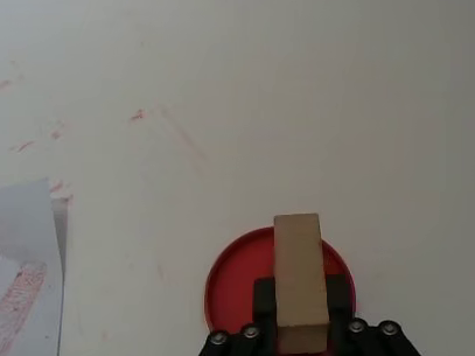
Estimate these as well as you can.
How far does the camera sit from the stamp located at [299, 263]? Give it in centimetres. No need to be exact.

Approx. 17 centimetres

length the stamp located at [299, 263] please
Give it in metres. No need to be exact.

Approx. 0.05 metres

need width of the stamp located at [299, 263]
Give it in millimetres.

Approx. 17 millimetres

